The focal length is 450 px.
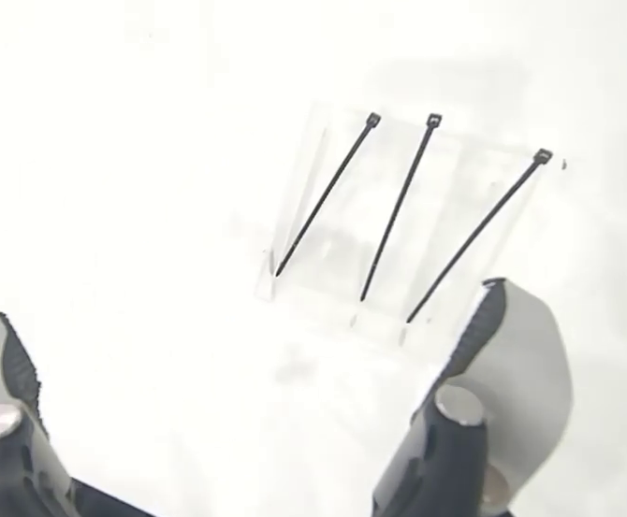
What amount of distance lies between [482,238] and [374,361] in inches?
3.28

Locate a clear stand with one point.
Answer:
[459, 192]

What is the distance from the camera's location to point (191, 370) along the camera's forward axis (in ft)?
0.848

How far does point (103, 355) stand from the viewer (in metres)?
0.264

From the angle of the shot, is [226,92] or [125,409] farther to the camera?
[125,409]

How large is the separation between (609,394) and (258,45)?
0.803 ft

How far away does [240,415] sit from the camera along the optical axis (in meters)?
0.261

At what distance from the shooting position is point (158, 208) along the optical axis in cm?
24.3

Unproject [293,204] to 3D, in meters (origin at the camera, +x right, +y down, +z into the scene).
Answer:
(-0.012, -0.028, 0.234)

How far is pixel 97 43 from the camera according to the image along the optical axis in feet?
0.748

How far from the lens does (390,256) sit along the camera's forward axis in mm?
233

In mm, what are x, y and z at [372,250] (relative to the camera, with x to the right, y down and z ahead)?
(30, -3, 233)

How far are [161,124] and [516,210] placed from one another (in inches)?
7.33

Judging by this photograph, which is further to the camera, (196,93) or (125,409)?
(125,409)

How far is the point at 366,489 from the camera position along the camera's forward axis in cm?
25.8

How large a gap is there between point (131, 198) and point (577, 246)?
231 millimetres

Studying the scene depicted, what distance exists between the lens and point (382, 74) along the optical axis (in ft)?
0.714
